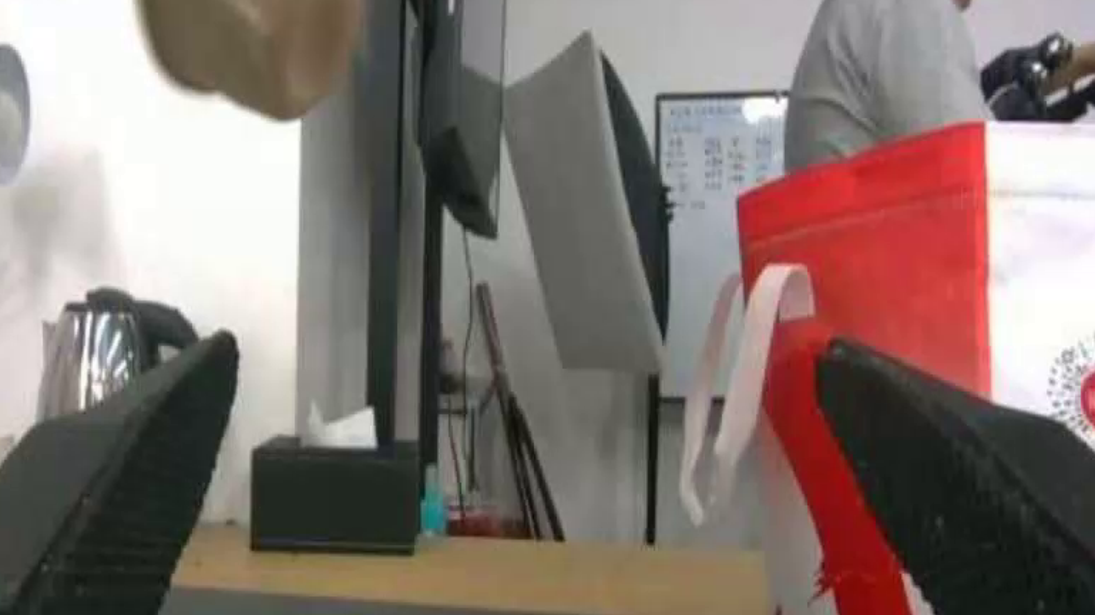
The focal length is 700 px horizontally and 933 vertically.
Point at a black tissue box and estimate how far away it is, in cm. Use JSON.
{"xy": [321, 497], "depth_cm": 84.7}
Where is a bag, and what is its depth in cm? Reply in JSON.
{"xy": [976, 252], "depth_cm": 31.8}
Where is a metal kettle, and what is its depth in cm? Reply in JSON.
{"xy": [107, 338], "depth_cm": 85.6}
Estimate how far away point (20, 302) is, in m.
0.995
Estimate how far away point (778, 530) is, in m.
0.446
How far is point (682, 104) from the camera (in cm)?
277.9
